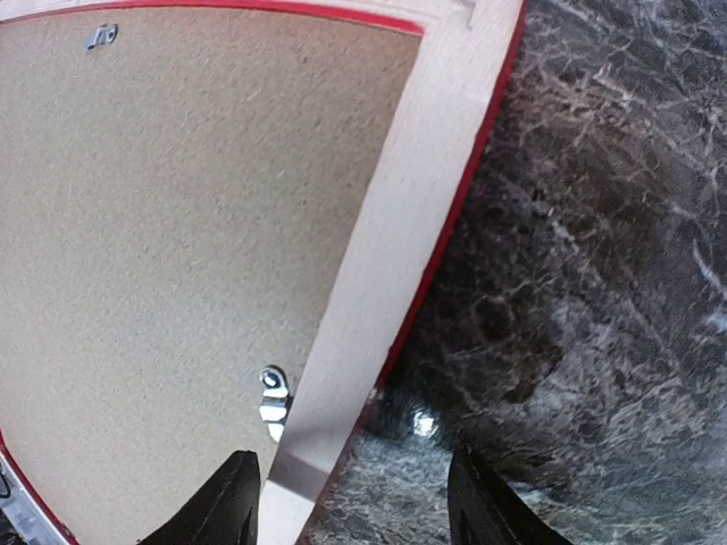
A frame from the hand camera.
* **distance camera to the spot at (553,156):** 7.6 centimetres.
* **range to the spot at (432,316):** 9.3 centimetres.
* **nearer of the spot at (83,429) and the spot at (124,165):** The spot at (124,165).
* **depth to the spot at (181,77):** 10.1 centimetres.
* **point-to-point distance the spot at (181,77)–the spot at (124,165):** 3.7 centimetres.
